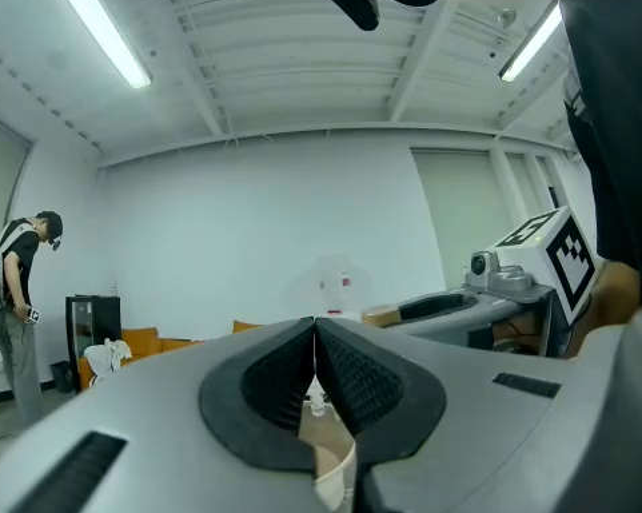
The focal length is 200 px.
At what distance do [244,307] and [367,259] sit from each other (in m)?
1.281

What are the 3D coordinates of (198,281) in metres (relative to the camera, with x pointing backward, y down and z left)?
(-1.871, 0.279, 1.236)

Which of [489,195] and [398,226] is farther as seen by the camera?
[489,195]

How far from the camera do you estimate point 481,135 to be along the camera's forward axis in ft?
7.629

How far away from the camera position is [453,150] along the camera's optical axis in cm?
244.1

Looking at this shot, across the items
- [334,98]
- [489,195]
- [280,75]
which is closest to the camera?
[280,75]

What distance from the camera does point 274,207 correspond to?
2006 millimetres

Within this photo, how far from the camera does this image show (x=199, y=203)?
6.438 ft

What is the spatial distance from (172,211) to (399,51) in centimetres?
289.4

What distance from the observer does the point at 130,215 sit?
1.884 meters

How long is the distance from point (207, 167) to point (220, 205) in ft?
1.781

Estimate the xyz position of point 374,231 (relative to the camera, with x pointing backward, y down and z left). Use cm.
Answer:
(-203.5, -24.6, -54.9)

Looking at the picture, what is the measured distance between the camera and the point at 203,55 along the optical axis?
1037 mm

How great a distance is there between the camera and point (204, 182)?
1993mm

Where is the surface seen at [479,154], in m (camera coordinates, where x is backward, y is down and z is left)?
(-2.512, -1.533, -2.566)

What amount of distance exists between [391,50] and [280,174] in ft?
5.519

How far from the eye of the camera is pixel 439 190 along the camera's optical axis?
7.698ft

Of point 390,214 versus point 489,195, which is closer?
point 390,214

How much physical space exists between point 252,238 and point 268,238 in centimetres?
16.4

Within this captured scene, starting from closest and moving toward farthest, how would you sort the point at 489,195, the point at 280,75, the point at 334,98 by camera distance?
the point at 280,75, the point at 334,98, the point at 489,195

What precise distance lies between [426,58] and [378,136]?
1.093 m

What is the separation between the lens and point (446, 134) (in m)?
2.279

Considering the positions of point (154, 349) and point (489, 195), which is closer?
point (154, 349)
